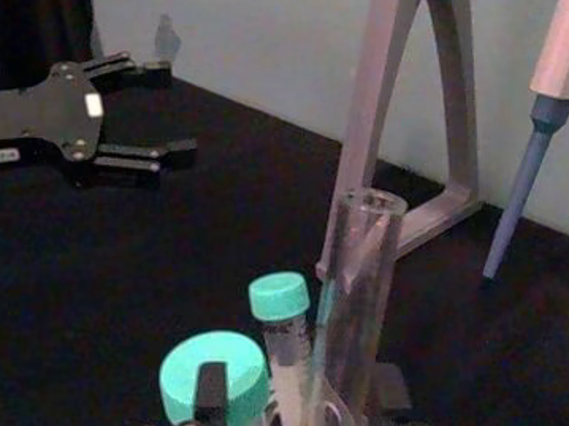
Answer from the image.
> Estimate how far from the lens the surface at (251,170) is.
Around 58.3 cm.
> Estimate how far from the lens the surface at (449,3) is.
Around 38.8 cm.
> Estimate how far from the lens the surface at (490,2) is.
Around 45.5 cm.
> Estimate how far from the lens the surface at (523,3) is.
Around 43.8 cm.
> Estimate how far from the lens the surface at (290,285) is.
Around 22.4 cm.
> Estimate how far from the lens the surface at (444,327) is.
Around 39.1 cm.
